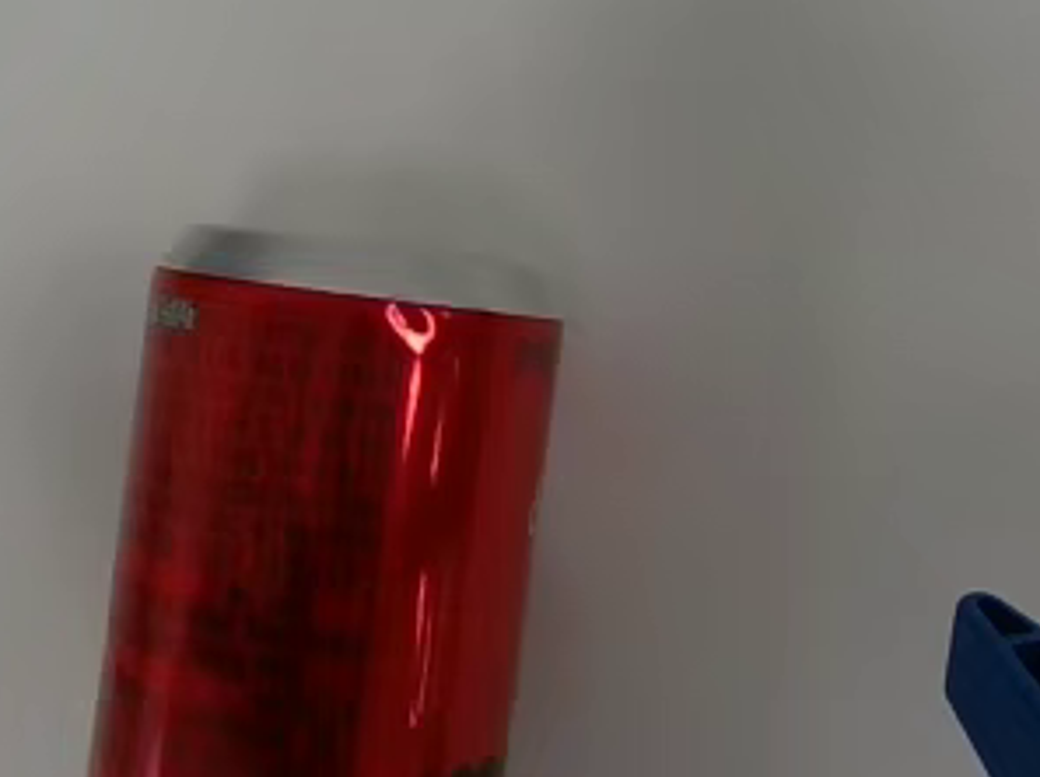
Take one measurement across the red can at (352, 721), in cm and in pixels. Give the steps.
True size ~ 4.9 cm
Edge pixels: (102, 689), (505, 741)
Size in pixels = sqrt((505 - 102)**2 + (741 - 689)**2) = 406 px
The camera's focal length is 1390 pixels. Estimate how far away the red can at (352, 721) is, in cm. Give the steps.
Distance from the camera = focal length * true size / size in pixels = 1390 * 4.9 / 406 = 16.8 cm
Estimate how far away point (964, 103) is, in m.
0.184
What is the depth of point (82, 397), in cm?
21.6
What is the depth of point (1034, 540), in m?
0.179
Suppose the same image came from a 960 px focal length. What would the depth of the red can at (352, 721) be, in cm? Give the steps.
Distance from the camera = focal length * true size / size in pixels = 960 * 4.9 / 406 = 11.6 cm
